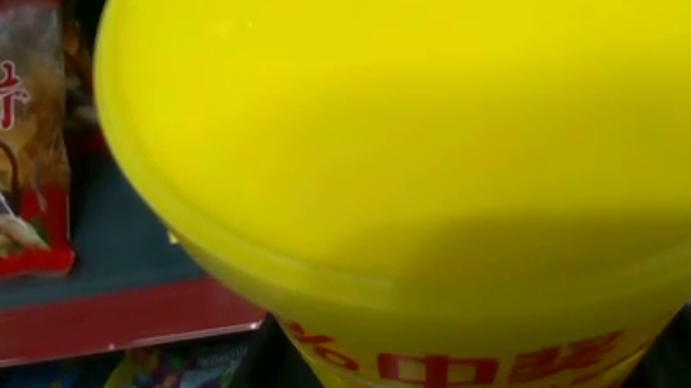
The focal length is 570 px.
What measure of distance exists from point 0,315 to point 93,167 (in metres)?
0.141

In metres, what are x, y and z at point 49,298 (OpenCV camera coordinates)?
(-0.192, 0.070, 0.397)

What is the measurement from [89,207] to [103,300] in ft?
0.323

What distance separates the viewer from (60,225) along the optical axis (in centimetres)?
42.7

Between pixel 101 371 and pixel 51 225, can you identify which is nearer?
pixel 51 225

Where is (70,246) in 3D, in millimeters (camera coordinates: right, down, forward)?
(-188, 38, 422)

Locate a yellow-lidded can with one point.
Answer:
(477,129)

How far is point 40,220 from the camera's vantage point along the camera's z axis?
1.375 ft

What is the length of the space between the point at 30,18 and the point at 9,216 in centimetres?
16.0

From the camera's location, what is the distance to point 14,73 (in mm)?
452

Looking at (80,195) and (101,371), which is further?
(101,371)

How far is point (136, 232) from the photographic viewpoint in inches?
16.75

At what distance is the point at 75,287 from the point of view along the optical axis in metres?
0.399

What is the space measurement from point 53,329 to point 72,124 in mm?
194

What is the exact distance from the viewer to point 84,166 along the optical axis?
0.501 m

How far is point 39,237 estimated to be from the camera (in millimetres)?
412

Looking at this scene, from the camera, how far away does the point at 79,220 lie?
1.475ft
